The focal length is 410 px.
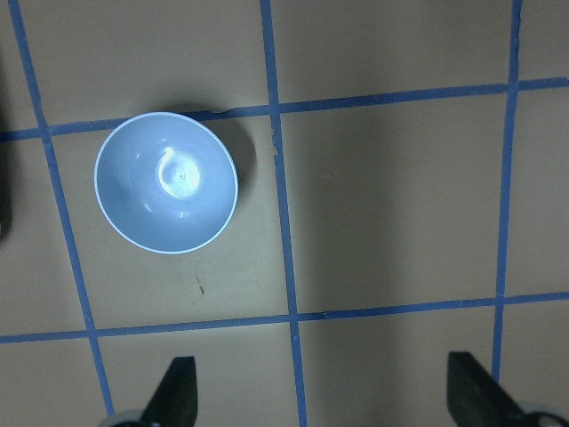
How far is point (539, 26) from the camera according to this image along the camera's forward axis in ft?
1.308

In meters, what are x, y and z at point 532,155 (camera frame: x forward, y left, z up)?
(0.432, -0.258, 0.063)

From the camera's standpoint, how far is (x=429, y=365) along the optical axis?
0.503 metres

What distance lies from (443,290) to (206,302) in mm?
274

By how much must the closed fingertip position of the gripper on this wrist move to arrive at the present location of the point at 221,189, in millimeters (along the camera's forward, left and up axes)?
(262, 79, 83)

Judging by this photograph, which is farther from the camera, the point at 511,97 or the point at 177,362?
the point at 511,97

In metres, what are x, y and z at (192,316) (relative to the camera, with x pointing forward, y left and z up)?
(0.486, 0.111, -0.119)

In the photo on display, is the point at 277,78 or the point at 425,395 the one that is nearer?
the point at 277,78

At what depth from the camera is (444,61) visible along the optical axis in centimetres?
40.8

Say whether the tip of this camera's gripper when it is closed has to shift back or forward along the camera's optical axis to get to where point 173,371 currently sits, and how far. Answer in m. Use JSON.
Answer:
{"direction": "back", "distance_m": 0.028}

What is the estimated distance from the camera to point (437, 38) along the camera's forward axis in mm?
403

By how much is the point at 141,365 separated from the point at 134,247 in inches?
5.98

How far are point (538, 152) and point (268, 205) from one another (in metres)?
0.289

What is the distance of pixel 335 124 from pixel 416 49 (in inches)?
4.16

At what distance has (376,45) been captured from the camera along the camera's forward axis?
1.328ft

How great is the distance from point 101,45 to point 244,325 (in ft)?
1.102

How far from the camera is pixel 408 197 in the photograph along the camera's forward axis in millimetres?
446

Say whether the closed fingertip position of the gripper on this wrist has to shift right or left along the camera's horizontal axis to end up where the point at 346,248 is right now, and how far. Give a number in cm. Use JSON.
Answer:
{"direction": "right", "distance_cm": 5.4}

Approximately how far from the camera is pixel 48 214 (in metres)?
0.454

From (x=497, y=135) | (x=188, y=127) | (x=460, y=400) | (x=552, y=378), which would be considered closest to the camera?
(x=460, y=400)

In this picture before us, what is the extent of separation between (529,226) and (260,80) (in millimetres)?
332

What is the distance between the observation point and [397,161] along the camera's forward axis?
435mm

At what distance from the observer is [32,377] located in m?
0.509

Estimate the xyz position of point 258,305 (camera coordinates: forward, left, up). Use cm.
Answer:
(48.2, 3.3, -10.6)

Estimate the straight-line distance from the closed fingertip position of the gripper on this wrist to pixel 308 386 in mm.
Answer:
384

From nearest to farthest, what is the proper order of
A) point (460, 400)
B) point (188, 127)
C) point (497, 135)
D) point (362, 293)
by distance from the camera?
point (460, 400) → point (188, 127) → point (497, 135) → point (362, 293)

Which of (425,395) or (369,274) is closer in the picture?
(369,274)
